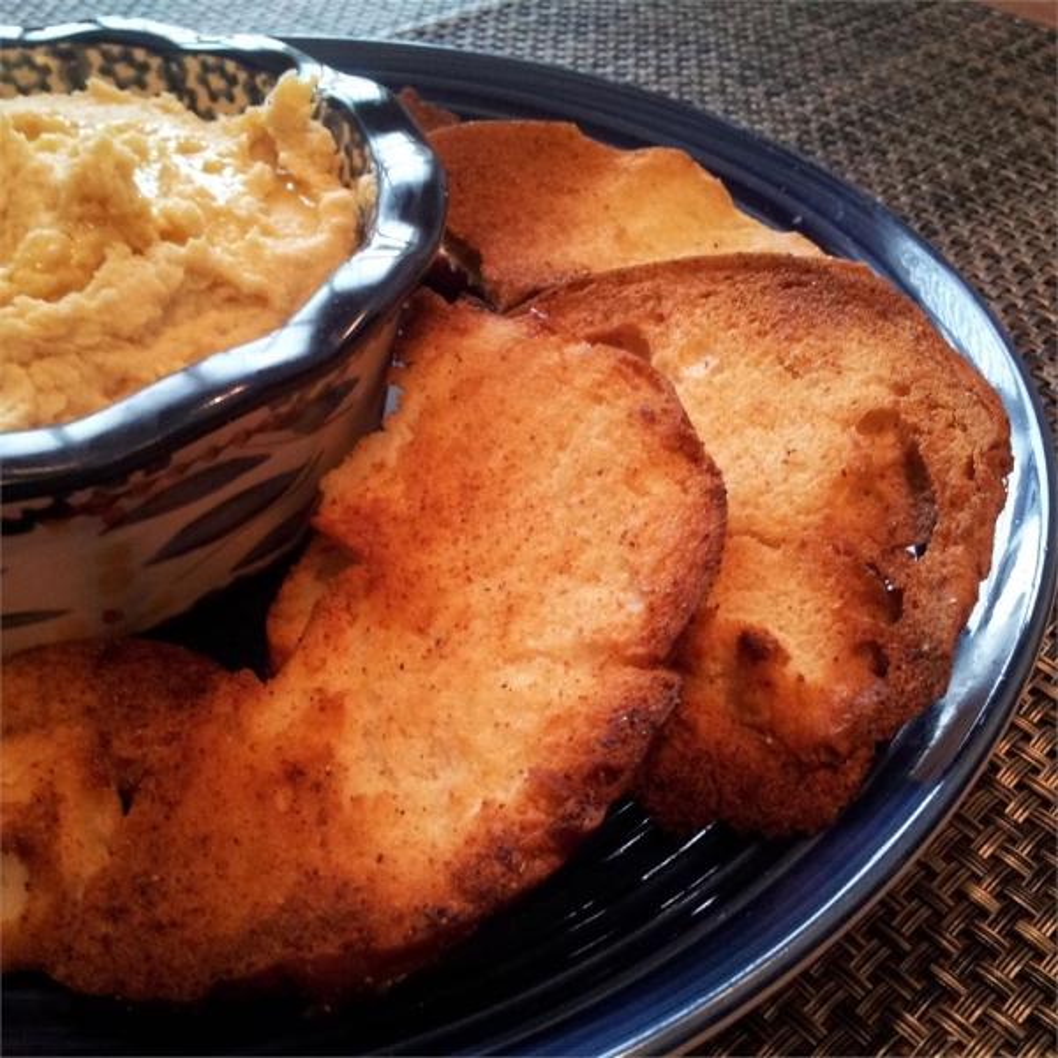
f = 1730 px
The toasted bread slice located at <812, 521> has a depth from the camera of 24.2 centimetres.
